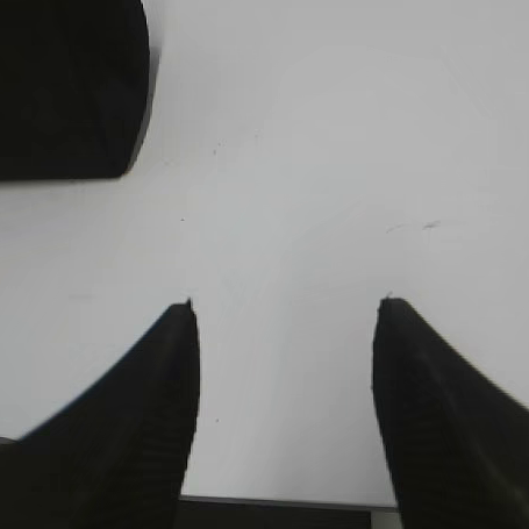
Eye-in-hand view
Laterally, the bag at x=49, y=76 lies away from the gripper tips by 13.4 centimeters to the left.
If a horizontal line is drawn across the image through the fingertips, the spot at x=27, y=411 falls below it.
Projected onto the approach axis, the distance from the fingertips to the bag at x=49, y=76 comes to 24.5 centimeters.
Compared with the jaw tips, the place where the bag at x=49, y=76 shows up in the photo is higher.
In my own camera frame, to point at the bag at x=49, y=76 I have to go up.
